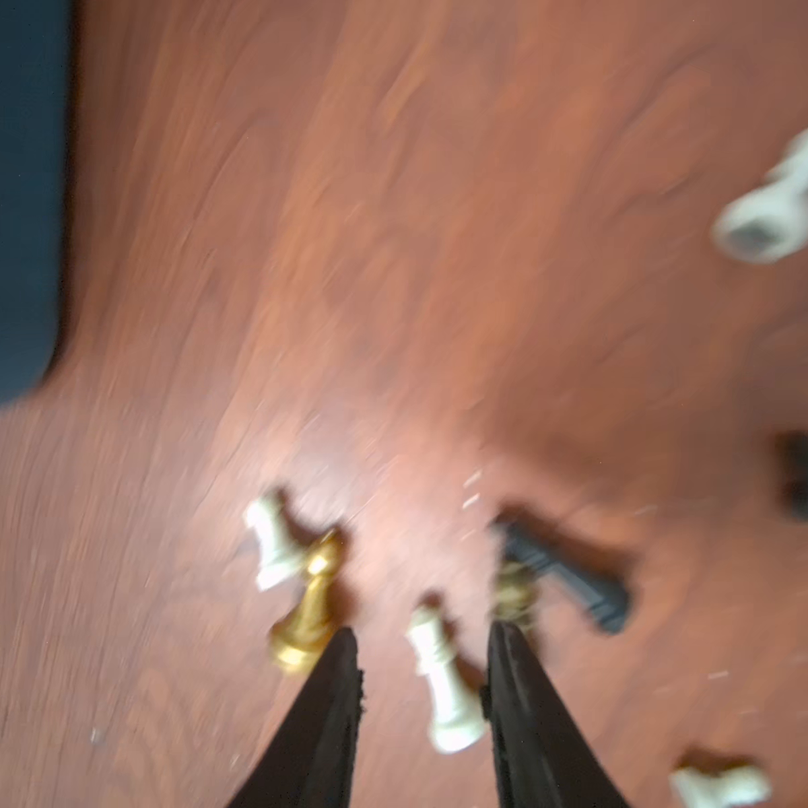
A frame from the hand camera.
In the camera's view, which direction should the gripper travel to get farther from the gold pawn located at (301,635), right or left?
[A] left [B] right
B
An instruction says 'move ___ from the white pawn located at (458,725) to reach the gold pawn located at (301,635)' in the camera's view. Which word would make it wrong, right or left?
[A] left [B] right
B
